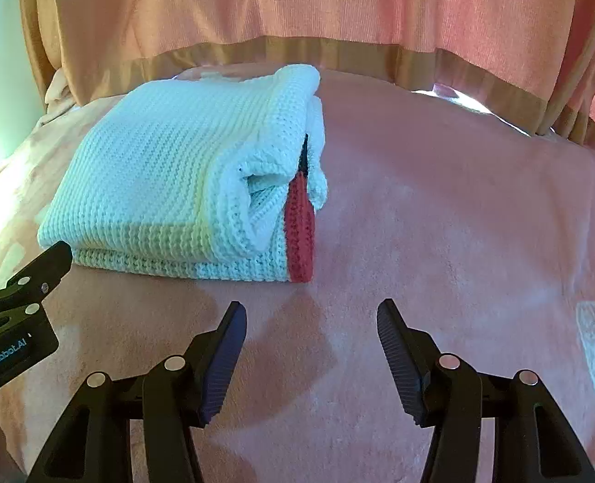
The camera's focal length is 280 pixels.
Query: Looking at this photo, what's the depth of pixel <229, 273>?
A: 9.3 cm
B: 32.5 cm
C: 17.3 cm
Result: C: 17.3 cm
Query: Which is at a greater distance from the camera, pixel <341, 267> or pixel <481, 125>?
A: pixel <481, 125>
B: pixel <341, 267>
Result: A: pixel <481, 125>
Query: Does the gap between the lens and pixel <313, 436> exceed 20 cm?
A: Yes
B: No
Result: B: No
Query: depth from camera for pixel <330, 9>
A: 88.2 cm
B: 54.0 cm
C: 144.1 cm
D: 33.1 cm
Result: D: 33.1 cm
Query: Is the separation between pixel <490, 395> and the camera under 10 cm?
A: No
B: Yes
Result: B: Yes
Query: How far off is pixel <501, 207> from whoever took this picture?
A: 11.5 cm
B: 22.5 cm
Result: B: 22.5 cm
